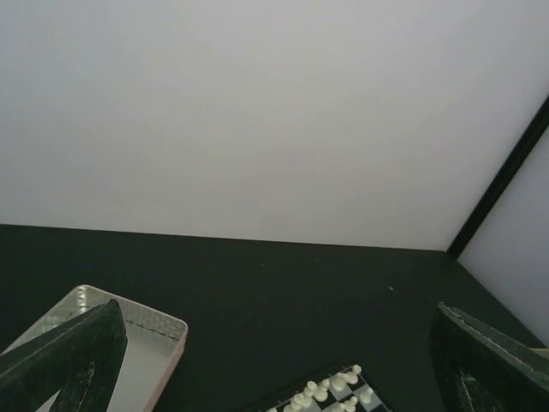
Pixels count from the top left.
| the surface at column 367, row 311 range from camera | 0.674 metres |
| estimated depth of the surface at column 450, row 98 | 0.737 metres |
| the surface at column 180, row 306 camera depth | 0.559 metres |
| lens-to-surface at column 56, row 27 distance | 0.498 metres |
